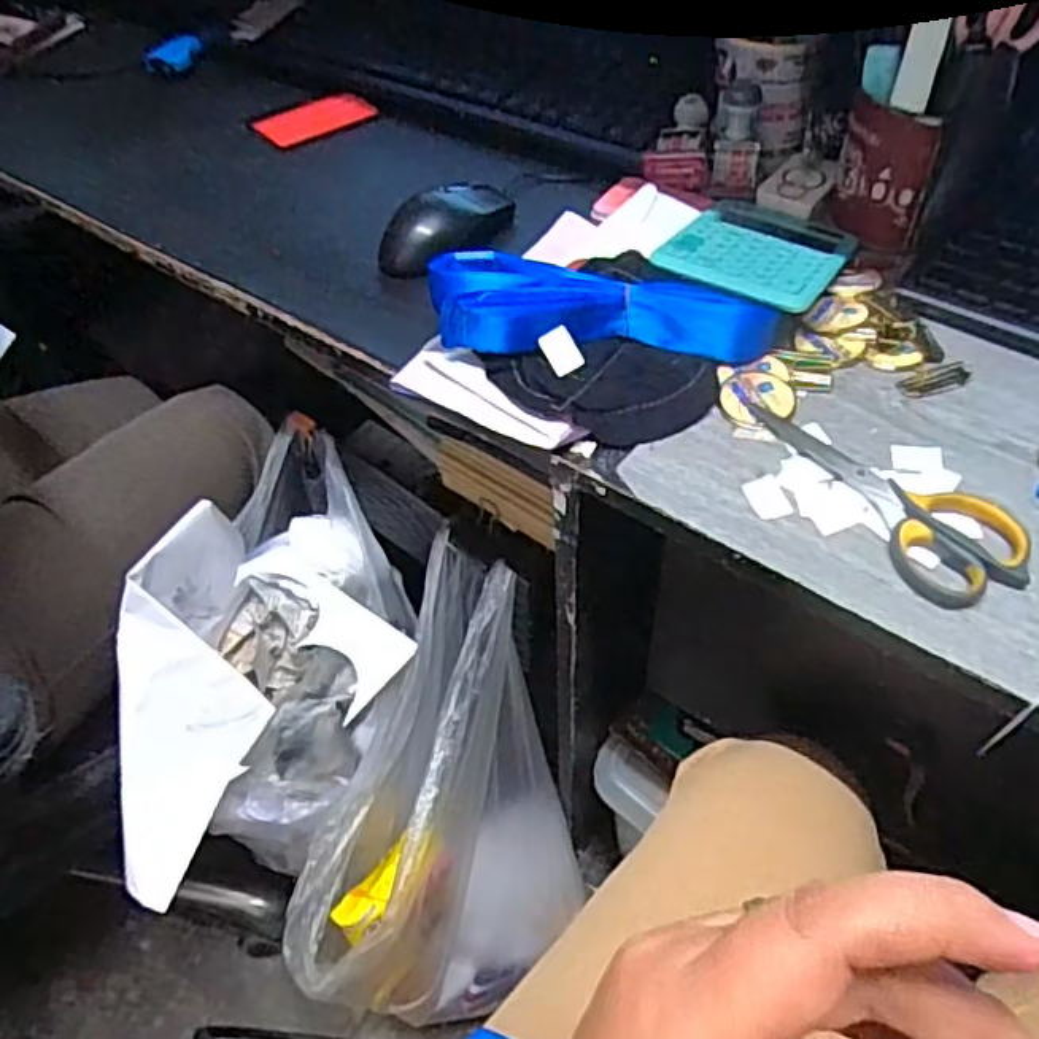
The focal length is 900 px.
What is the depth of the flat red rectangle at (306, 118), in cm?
78.4
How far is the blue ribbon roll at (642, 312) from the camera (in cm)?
55.1
